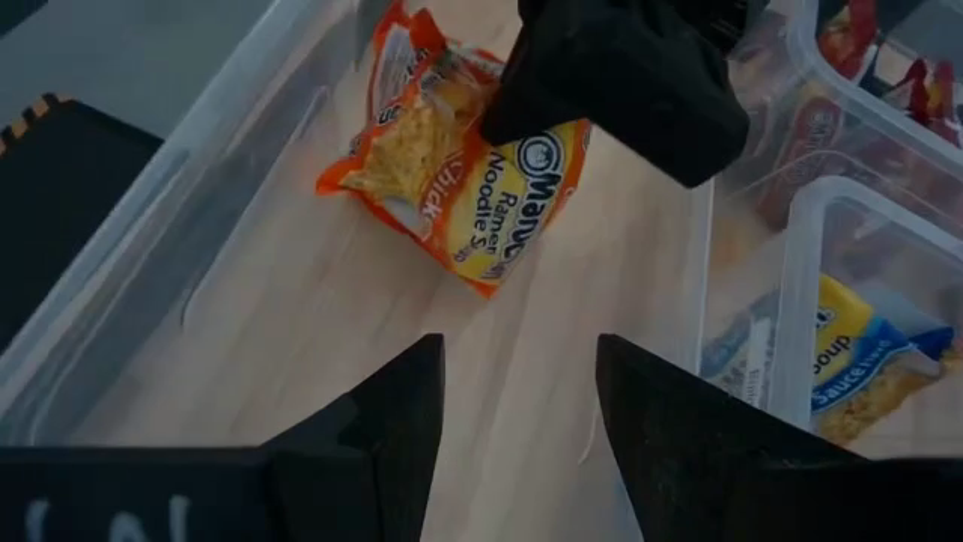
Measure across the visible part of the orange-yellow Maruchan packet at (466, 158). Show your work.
True size: about 10.3 cm
Edges: (367, 98), (554, 213)
Apparent size = sqrt((554 - 367)^2 + (213 - 98)^2) = 220 px
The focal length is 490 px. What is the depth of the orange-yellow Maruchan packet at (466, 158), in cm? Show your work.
Depth = focal length * true size / apparent size = 490 * 10.3 / 220 = 22.9 cm
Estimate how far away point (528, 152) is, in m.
0.209
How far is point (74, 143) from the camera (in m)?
0.263
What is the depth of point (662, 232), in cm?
37.3
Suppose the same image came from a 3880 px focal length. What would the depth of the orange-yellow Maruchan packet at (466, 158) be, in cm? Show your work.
Depth = focal length * true size / apparent size = 3880 * 10.3 / 220 = 181.7 cm
